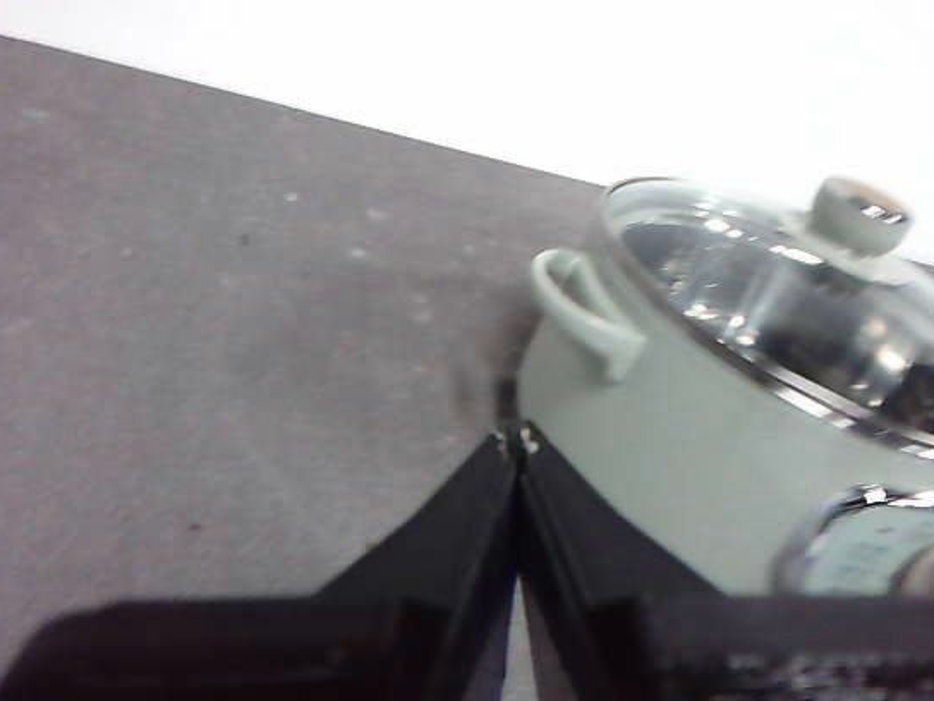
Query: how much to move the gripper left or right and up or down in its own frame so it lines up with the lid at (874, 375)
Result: 21.2 centimeters to the right / 13.8 centimeters down.
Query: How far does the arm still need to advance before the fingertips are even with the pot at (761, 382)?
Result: 15.9 centimeters.
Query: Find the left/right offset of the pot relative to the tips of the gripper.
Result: 9.6 centimeters to the right.
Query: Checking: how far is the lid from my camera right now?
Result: 46.4 centimeters.
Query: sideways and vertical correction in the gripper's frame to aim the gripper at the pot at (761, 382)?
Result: 9.6 centimeters to the right / 6.9 centimeters down.
